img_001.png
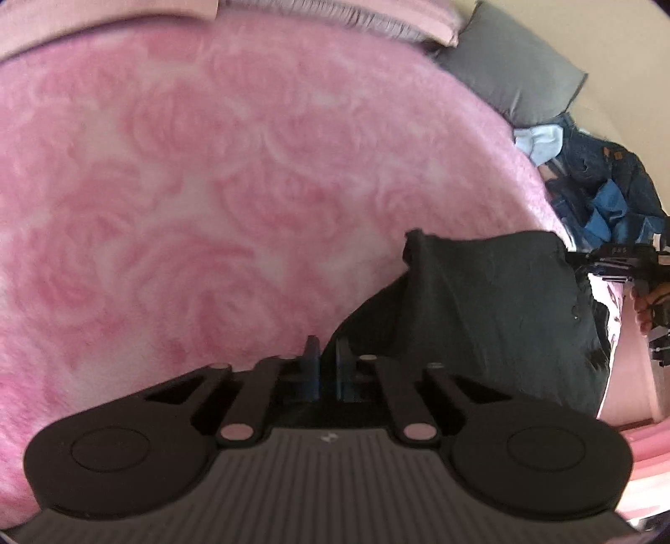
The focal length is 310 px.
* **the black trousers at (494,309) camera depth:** 9in
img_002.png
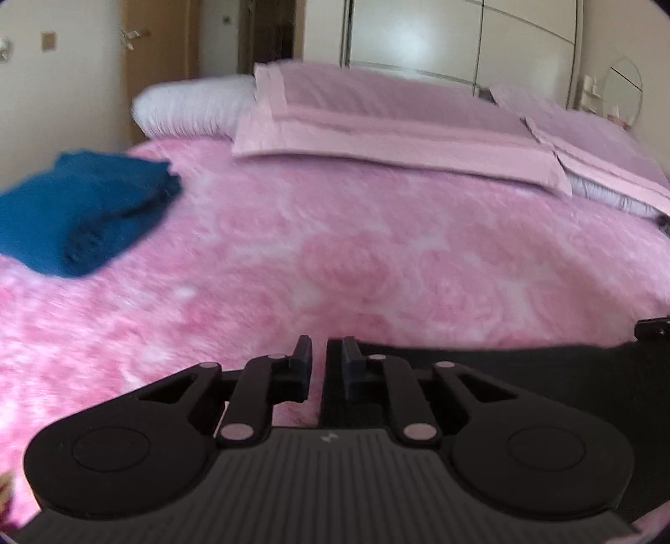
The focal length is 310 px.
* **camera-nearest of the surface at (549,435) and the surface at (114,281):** the surface at (549,435)
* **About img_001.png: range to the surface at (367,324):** 7in
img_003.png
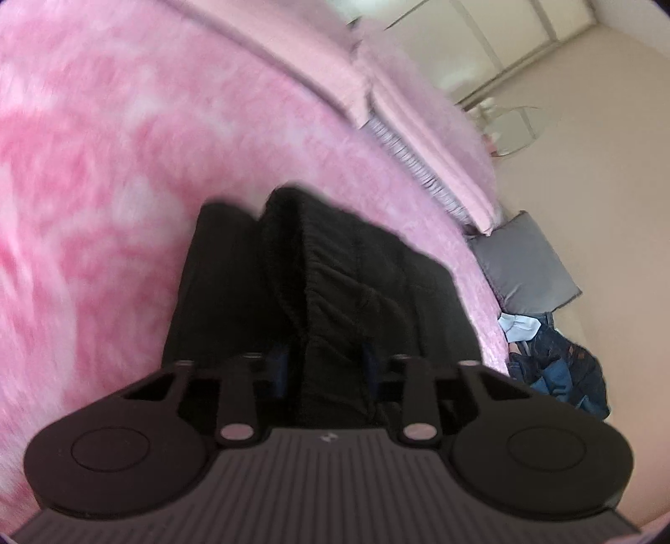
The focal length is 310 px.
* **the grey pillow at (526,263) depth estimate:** 39in
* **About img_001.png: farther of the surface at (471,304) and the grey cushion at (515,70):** the grey cushion at (515,70)
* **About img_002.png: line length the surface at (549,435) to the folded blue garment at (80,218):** 14in
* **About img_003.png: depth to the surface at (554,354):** 30in
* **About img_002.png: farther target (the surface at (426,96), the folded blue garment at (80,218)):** the surface at (426,96)
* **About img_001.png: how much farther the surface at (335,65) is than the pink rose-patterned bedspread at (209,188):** 7in
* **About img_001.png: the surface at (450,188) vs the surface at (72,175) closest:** the surface at (72,175)
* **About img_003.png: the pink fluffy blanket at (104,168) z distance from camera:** 7in
